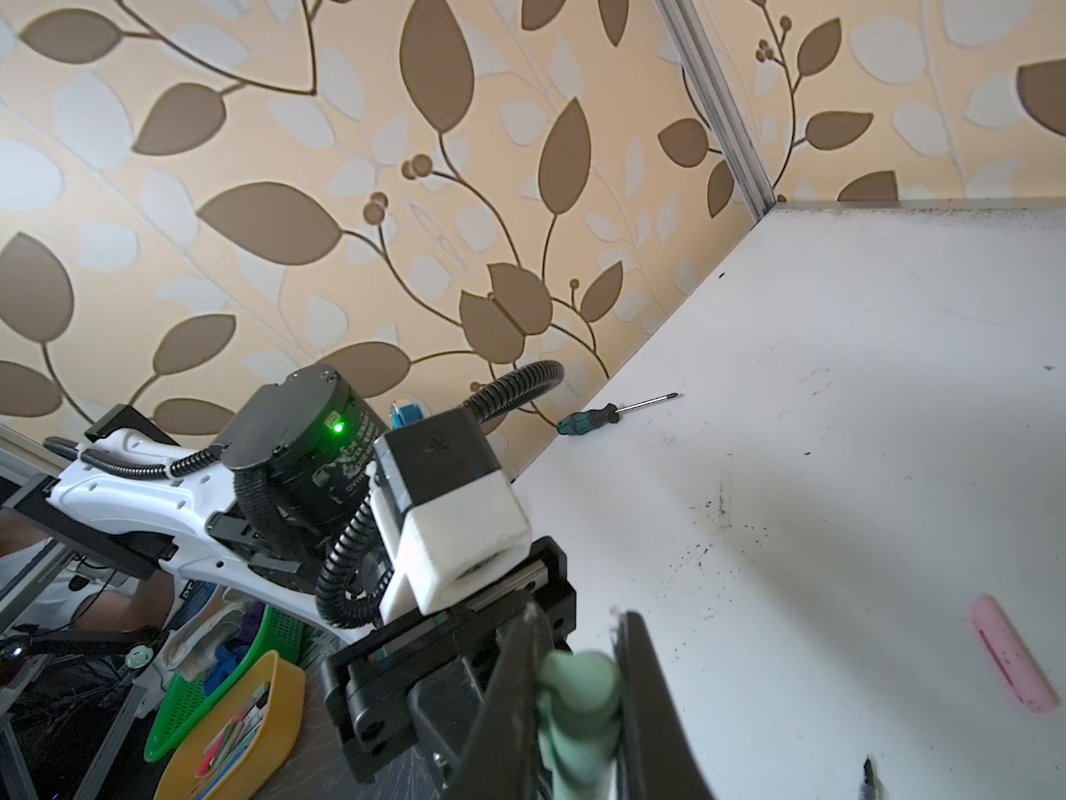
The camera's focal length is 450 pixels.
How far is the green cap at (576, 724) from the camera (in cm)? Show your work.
Actual size ≈ 1.2 cm
Edges: (538, 724), (621, 725)
Size in pixels = √((621 - 538)² + (725 - 724)²) = 83 px
Depth = focal length · actual size / size in pixels = 450 · 1.2 / 83 = 6.5 cm
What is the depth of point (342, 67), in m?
0.56
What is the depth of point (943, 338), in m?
0.43
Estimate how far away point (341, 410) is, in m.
0.20
